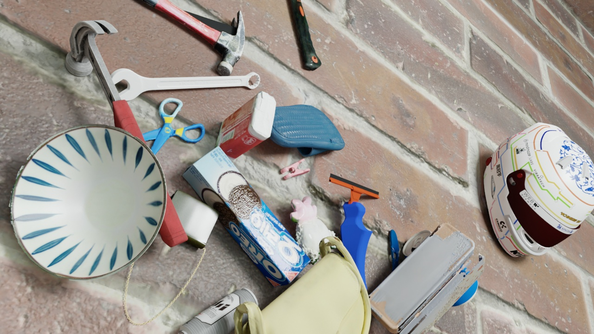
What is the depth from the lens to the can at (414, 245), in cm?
83.5
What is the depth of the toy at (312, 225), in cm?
71.2
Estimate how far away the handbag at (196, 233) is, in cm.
57.3
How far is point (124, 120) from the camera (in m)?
0.537
